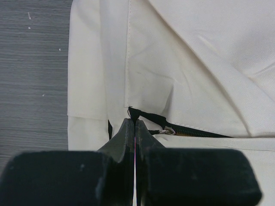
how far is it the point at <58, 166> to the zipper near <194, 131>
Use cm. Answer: 15.5 cm
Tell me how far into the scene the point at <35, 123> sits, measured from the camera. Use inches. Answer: 10.0 in
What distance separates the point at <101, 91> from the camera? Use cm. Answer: 21.0 cm
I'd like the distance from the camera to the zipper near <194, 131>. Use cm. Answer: 16.8 cm
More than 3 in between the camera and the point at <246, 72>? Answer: yes
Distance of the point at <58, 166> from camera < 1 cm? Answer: no
